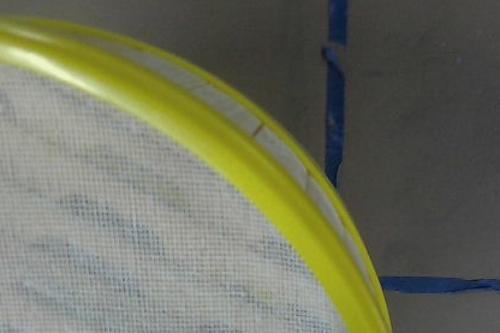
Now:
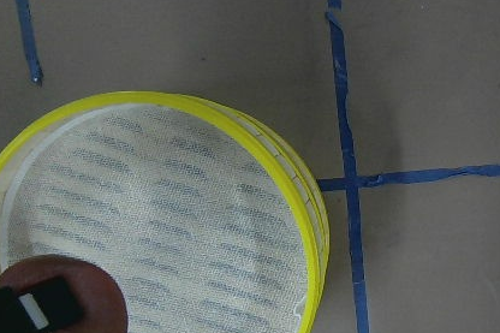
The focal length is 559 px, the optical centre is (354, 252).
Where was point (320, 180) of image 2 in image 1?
hidden
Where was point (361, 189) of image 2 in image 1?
hidden
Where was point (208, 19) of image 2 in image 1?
[151, 31]
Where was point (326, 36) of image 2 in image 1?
[321, 80]
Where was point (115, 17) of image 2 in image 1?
[10, 7]
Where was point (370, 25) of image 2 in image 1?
[385, 74]
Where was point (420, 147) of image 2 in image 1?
[430, 247]
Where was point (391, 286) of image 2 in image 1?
out of view
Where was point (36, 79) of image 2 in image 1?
out of view
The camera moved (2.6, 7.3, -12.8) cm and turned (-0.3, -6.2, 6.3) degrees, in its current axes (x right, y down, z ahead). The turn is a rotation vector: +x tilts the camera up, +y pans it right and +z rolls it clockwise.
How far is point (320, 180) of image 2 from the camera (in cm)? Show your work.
Match in image 1: hidden, so can't triangulate
Depth ~ 45.6 cm
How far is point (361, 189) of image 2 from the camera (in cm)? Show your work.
Match in image 1: hidden, so can't triangulate
Depth ~ 45.7 cm
